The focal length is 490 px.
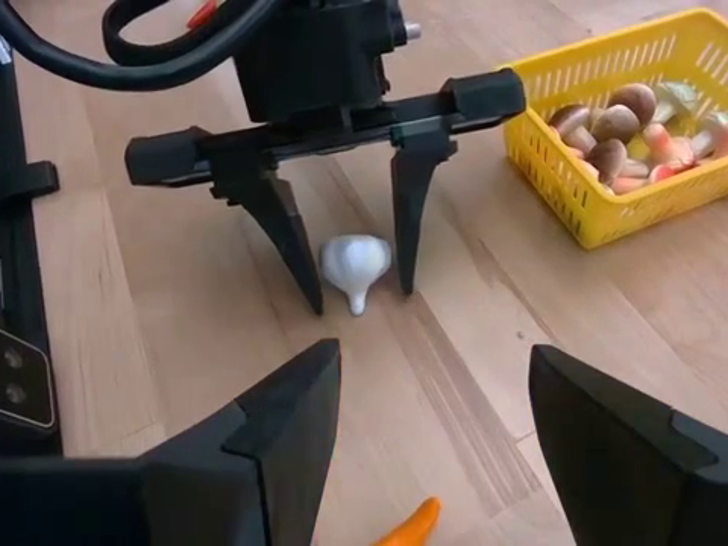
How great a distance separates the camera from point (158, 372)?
9.80 inches

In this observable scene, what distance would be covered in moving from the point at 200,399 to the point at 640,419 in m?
0.211

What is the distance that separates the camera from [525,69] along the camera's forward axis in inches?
10.86

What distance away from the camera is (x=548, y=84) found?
28.8cm

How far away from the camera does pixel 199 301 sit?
0.270 metres

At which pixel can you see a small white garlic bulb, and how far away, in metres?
(355, 266), 0.236 metres

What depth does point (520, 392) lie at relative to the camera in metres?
0.227

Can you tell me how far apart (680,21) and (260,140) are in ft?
0.871

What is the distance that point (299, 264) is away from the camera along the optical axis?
0.242 m

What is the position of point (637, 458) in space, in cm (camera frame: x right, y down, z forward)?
(3.8, 2.6, 6.6)

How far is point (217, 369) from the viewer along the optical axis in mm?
247

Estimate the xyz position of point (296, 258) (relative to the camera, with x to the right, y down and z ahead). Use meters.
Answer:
(-0.032, -0.007, 0.241)

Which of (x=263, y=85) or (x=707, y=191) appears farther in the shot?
(x=707, y=191)

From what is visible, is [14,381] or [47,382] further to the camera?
[47,382]

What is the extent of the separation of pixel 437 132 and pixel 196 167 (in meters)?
0.108

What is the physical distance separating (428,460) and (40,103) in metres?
0.375

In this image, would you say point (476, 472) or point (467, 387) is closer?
point (476, 472)

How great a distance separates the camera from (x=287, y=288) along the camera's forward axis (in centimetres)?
27.0
